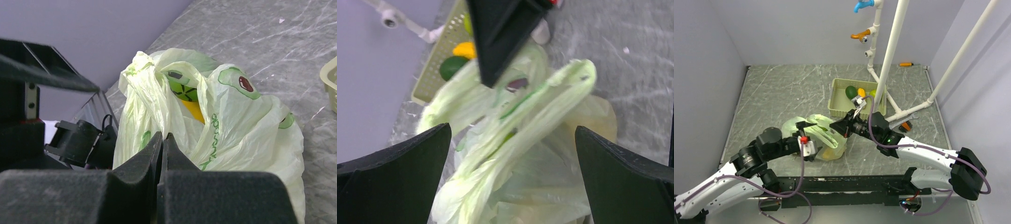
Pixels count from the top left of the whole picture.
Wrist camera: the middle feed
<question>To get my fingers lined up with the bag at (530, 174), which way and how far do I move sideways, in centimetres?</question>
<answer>right: 1.7 cm</answer>
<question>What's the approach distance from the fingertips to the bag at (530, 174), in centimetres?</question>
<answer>2.3 cm</answer>
